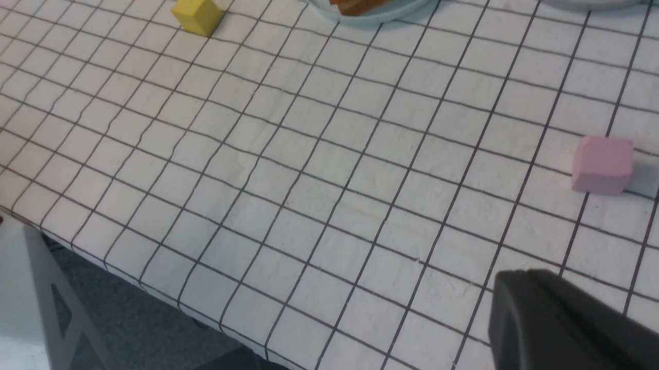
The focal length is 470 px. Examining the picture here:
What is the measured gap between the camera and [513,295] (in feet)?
0.317

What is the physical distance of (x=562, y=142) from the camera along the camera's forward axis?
0.404 metres

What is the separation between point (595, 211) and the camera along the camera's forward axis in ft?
1.228

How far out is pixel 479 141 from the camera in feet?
1.384

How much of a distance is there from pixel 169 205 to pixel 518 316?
430mm

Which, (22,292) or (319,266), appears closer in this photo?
(319,266)

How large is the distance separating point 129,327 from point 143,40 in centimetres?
91.0

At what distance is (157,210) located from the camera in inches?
18.50

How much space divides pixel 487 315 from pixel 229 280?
0.221 metres

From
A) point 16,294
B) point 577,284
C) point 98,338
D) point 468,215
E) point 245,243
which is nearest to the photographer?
point 577,284

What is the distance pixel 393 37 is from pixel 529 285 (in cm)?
43.4

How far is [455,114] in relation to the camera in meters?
0.439

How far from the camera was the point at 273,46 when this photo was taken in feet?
1.723

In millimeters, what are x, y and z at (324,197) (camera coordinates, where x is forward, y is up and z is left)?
(434, -4, 14)

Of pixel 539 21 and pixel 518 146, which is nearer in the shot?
pixel 518 146

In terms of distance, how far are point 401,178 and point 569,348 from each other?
343 mm

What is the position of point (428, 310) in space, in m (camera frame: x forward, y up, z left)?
(0.372, -0.093, -0.070)

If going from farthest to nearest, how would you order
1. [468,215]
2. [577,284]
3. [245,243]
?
[245,243], [468,215], [577,284]

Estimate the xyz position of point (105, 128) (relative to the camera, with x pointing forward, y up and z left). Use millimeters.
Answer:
(531, 74, 265)

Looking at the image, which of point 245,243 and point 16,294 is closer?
point 245,243

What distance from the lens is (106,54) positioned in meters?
0.583

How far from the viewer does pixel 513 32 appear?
1.516ft

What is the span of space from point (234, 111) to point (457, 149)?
237 millimetres
